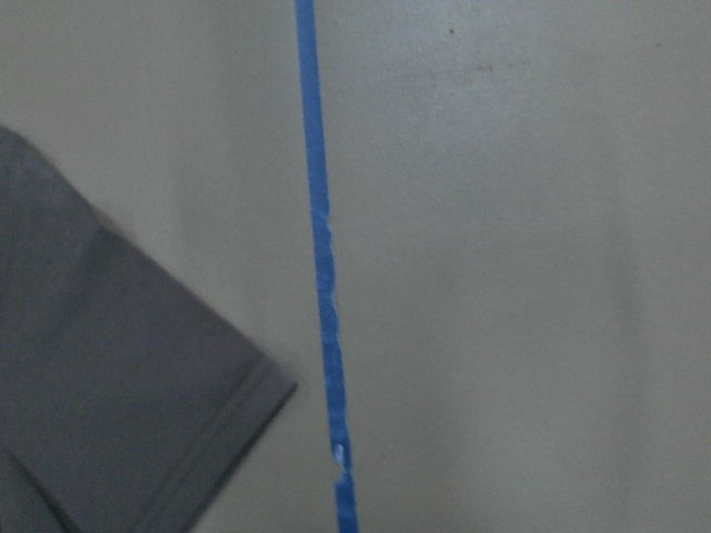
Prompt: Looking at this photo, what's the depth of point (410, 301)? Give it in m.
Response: Approx. 0.258 m

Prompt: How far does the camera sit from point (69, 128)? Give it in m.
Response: Approx. 0.287 m

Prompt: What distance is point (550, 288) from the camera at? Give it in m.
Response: Approx. 0.251 m

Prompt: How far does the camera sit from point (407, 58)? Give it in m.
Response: Approx. 0.266 m

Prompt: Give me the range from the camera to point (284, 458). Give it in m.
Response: Approx. 0.262 m

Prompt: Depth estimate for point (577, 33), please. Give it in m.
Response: Approx. 0.256 m

